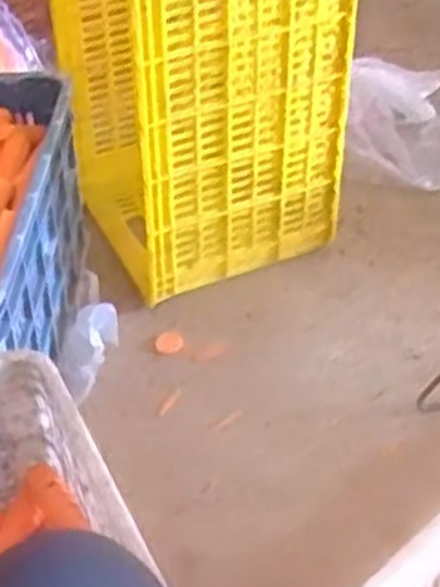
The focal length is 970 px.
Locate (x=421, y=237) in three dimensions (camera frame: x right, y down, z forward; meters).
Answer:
(0.301, -0.083, 1.483)

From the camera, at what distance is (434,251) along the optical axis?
1461 mm

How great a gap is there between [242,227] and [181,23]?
1.115 ft

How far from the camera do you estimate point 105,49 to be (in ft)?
4.911

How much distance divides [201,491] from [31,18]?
1.317 meters

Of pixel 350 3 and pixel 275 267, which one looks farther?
pixel 275 267

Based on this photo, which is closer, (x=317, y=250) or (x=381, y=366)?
(x=381, y=366)

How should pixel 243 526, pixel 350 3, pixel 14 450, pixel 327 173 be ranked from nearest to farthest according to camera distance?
pixel 14 450
pixel 243 526
pixel 350 3
pixel 327 173

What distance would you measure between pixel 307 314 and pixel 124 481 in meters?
0.377

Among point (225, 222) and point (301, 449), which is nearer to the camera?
point (301, 449)

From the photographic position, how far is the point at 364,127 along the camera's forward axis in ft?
5.480

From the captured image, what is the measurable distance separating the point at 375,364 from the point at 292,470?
223 mm

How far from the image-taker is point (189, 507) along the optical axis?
111.3cm

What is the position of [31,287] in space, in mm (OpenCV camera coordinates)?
(-224, -7, 1142)

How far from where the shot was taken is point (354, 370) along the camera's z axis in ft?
4.213

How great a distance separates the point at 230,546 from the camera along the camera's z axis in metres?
1.071

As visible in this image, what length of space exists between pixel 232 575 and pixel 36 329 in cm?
37.6

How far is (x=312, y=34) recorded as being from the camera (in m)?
1.236

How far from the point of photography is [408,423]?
122.4 centimetres

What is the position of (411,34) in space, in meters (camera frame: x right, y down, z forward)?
(0.368, -0.499, 1.917)

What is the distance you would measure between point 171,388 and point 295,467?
214 mm

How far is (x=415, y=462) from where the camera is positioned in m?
1.178

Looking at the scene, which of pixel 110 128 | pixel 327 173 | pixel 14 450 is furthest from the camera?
pixel 110 128
